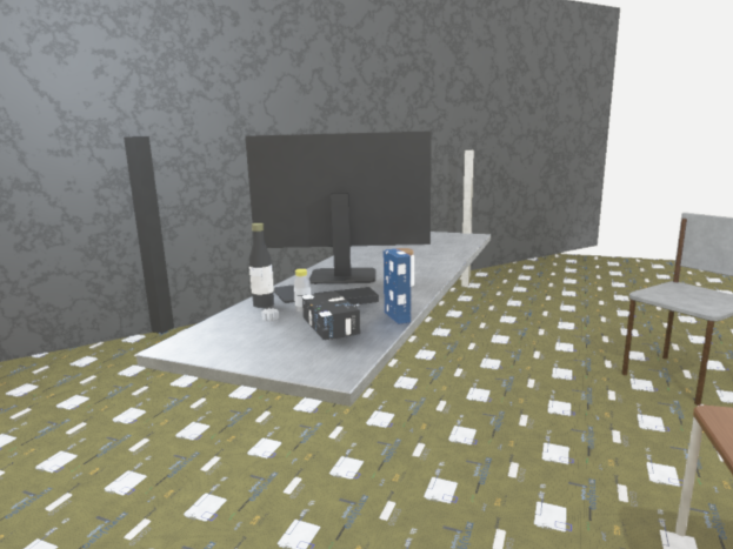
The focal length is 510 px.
Estimate depth: the bottle at (260, 270).
Answer:
around 139 centimeters
Which one's further back, the box at (331, 315) or the monitor at (341, 194)?
Answer:
the monitor
Is the spot at pixel (410, 228) out past 90 centimeters from the camera? Answer yes or no.
Answer:
yes
Quick one: depth of the spot at pixel (592, 420)?
Answer:
around 235 centimeters
Please determine how far apart the box at (331, 315) and the spot at pixel (588, 446) are.
Answer:
around 156 centimeters
